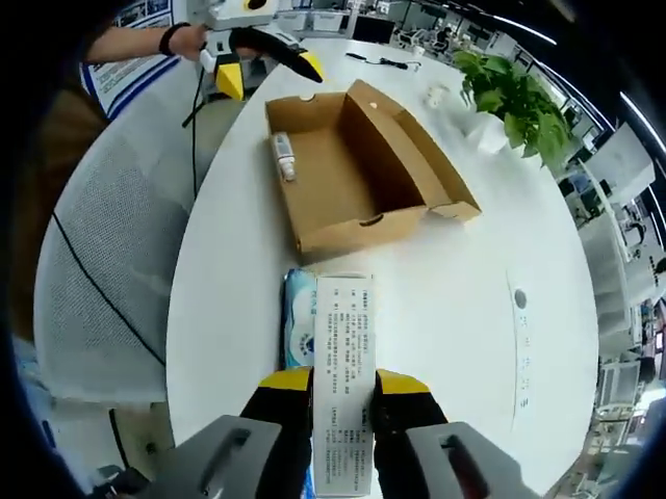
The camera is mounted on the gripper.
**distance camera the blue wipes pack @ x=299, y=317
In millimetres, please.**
198

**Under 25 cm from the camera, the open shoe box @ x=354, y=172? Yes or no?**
No

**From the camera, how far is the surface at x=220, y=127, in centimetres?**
137.4

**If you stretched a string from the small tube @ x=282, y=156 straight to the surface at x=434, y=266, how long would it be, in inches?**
11.6

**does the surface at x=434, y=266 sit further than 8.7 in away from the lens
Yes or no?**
Yes

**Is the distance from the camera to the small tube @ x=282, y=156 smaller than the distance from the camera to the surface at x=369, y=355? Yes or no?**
No

